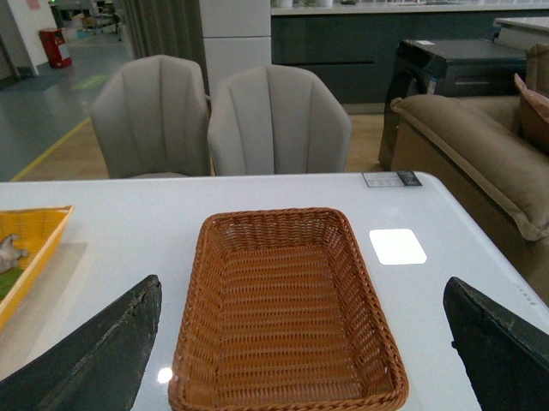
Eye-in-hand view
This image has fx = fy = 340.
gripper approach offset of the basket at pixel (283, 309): 28 centimetres.
